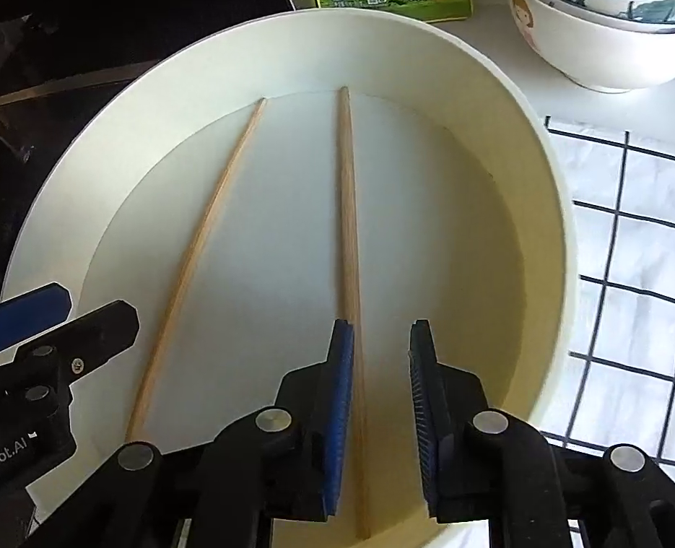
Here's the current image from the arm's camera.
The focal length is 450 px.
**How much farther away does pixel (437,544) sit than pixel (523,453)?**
1.4 inches

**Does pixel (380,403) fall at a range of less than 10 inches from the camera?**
yes

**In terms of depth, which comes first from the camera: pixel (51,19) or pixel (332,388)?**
pixel (332,388)

